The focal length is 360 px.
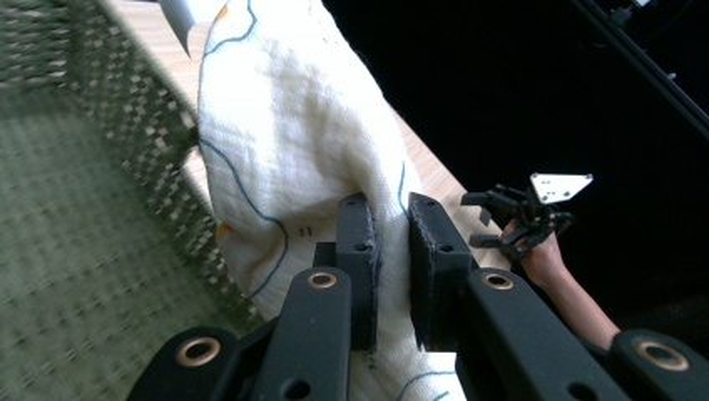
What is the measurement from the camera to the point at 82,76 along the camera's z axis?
11.29 inches

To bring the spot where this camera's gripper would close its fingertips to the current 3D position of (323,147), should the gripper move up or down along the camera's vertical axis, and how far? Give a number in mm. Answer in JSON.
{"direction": "up", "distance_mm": 23}

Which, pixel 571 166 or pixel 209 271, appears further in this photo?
pixel 571 166

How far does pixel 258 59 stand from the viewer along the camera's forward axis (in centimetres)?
10.6

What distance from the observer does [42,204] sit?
0.252 m

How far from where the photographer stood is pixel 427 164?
25.32 inches

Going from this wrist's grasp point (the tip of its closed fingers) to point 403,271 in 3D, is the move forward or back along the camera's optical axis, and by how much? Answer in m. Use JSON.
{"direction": "back", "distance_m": 0.022}

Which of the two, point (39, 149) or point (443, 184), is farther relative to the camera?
point (443, 184)

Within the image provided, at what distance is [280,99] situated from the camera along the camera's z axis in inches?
4.18

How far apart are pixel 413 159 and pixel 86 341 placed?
510 mm

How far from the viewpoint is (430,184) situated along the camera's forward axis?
1.999 ft

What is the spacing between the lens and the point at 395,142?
9.7 cm

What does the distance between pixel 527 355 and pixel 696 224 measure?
1.504 m

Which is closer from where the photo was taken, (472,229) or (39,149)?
(39,149)

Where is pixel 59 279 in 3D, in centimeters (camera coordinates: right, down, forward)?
(-19.1, 5.1, 23.3)

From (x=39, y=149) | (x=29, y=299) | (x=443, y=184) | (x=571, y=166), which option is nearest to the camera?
(x=29, y=299)

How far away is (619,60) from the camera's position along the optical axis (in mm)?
1058

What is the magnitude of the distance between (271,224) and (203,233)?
6.69 inches

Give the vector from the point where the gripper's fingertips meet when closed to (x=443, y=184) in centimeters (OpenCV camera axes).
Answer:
(14.7, -3.6, 52.4)

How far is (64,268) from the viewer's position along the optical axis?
0.780 ft

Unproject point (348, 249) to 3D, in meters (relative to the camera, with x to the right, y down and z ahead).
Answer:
(-0.001, 0.011, 0.079)

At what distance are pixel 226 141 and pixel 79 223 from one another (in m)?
0.225

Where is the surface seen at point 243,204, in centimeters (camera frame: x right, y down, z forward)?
(-3.4, 0.1, 11.1)

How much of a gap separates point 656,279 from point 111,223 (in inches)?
63.07

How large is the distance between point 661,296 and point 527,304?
5.354ft

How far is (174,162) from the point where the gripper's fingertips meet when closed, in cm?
19.7

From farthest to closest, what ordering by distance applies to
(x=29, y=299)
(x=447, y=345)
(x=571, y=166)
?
(x=571, y=166) > (x=29, y=299) > (x=447, y=345)
